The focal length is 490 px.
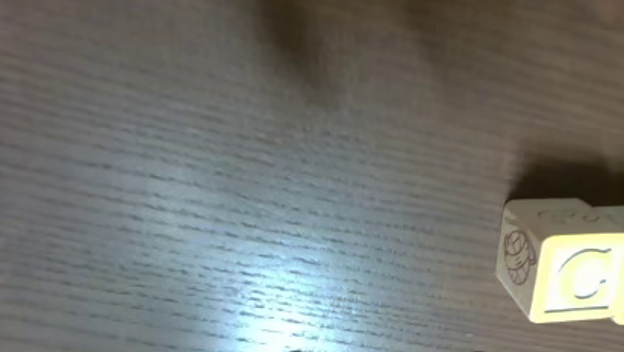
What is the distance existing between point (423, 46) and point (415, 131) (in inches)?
1.02

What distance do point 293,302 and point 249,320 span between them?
1.7 cm

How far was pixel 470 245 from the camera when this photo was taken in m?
0.17

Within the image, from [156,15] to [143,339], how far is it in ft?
0.34

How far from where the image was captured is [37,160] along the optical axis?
0.15 m

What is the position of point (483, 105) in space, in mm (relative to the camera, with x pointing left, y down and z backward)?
(-55, -23, -153)

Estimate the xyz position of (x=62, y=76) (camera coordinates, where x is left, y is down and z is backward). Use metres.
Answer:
(0.068, -0.027, -0.149)

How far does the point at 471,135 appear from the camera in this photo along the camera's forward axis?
155 mm

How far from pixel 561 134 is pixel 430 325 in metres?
0.08

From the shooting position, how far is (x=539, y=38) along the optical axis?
14.7 cm

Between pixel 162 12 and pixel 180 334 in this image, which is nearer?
pixel 162 12

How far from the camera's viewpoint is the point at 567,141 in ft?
0.51

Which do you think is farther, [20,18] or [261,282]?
[261,282]

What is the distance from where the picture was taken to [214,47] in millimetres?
147

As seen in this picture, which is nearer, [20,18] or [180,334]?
[20,18]

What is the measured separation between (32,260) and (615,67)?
0.20 meters

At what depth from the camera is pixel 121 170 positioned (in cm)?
15.7

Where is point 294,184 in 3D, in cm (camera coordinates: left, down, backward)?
(0.5, 0.3, -15.9)

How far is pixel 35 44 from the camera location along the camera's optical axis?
0.15 metres

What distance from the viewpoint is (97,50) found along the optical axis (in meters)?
0.15

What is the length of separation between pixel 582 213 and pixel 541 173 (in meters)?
0.02
